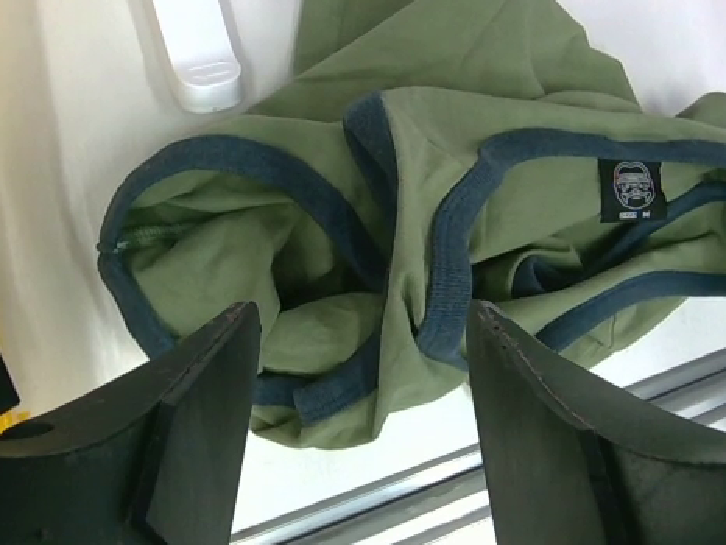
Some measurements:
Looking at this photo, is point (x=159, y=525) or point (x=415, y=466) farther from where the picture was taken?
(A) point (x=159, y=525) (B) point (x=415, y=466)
(B)
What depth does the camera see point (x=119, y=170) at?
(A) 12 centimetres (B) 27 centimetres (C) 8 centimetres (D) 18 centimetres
(B)
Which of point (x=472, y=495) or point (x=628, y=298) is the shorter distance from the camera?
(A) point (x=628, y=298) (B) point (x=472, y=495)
(A)
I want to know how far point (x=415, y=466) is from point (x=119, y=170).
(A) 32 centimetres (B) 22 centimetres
(B)
